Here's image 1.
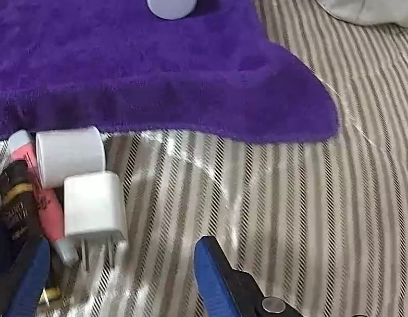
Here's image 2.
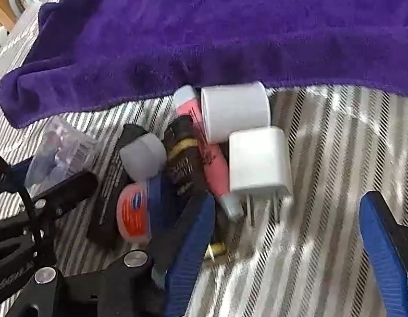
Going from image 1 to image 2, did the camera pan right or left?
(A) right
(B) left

(B)

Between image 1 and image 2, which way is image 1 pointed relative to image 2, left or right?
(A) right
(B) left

(A)

